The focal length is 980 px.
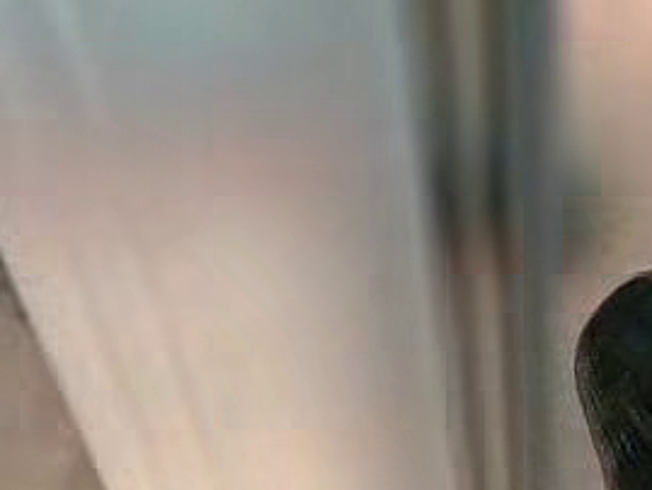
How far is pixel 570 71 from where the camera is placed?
0.354 ft

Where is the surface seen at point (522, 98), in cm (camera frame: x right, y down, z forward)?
(2.1, -1.6, 10.8)

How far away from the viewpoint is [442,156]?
111 millimetres

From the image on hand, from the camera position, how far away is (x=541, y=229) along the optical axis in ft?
0.388

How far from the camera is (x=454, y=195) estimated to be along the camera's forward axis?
11.4cm

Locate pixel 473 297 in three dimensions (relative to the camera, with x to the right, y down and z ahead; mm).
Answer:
(18, 6, 122)

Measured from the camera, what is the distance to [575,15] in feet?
0.343

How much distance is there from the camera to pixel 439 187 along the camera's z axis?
0.372 ft

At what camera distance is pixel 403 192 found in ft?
0.374

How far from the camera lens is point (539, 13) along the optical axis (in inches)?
4.08

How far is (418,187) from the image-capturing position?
0.113 m
